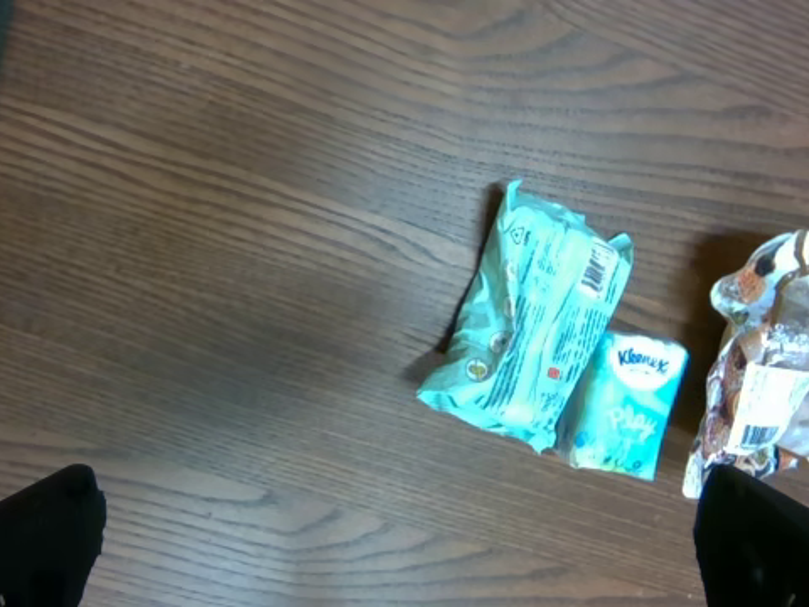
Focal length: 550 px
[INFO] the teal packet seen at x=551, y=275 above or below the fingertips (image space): Above.
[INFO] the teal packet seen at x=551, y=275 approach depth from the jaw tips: 18.1 cm.
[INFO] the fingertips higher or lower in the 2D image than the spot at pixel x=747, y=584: Higher.
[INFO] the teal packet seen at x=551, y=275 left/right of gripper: Right.
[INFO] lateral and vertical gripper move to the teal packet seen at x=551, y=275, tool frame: 8.9 cm right / 3.4 cm down.
